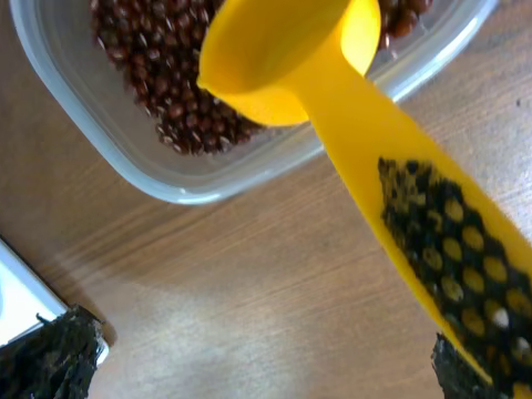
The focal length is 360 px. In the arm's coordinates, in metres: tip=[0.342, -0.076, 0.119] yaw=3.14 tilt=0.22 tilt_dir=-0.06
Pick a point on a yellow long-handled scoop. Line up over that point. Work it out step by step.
Yellow long-handled scoop: at (302, 79)
Going straight down, the gripper lands at: (320, 173)
Offset right in the picture ≈ 0.002 m
Offset up in the picture ≈ 0.061 m
Picture right, in the arm's axes = (cos(yaw), sin(yaw)) = (cos(3.14), sin(3.14)) = (-1.000, 0.002)
Picture up, in the arm's axes = (-sin(yaw), cos(yaw)) = (-0.002, -1.000)
Move = offset right * picture right + offset up * picture up = 0.002 * (-1.000, 0.002) + 0.061 * (-0.002, -1.000) = (-0.002, -0.061) m
New position = tip + move = (0.342, -0.076) + (-0.002, -0.061) = (0.340, -0.137) m
Length of the move = sqrt((-0.002)^2 + (-0.061)^2) = 0.061 m
Lined up before moving (within 0.02 m)? 0.061 >= 0.02, so no
